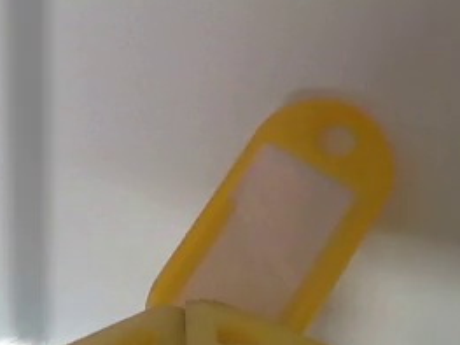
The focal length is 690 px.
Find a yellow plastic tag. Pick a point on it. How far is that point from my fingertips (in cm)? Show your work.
Where the fingertips would meet: at (186, 341), depth ≈ 9.3 cm
Yellow plastic tag: at (266, 249), depth ≈ 11.4 cm
Forward = object depth - fingertip depth = 11.4 - 9.3 = 2.1 cm
Right of the fingertips ≈ 1.4 cm
Down from the fingertips ≈ -0.7 cm
Total distance = sqrt(forward^2 + right^2 + down^2) = sqrt(2.1^2 + 1.4^2 + (-0.7)^2) = 2.6 cm
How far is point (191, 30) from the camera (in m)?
0.118
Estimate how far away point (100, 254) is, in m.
0.129
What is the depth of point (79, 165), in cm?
12.9
